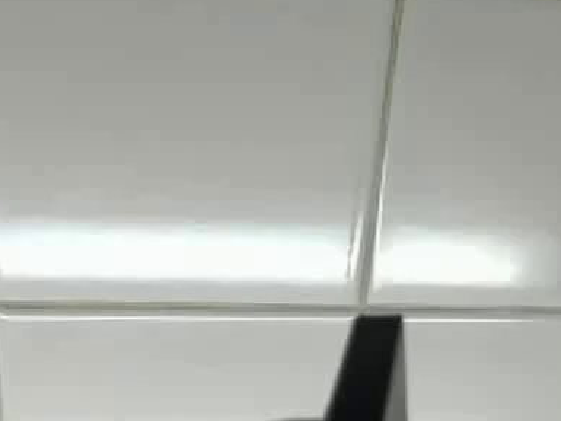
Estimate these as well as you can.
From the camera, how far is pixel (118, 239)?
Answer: 33.2 cm
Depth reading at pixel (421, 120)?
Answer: 31.2 cm
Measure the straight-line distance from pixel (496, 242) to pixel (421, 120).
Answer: 5.2 cm
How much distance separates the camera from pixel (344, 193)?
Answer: 32.5 cm
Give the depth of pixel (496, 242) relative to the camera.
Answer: 33.6 cm
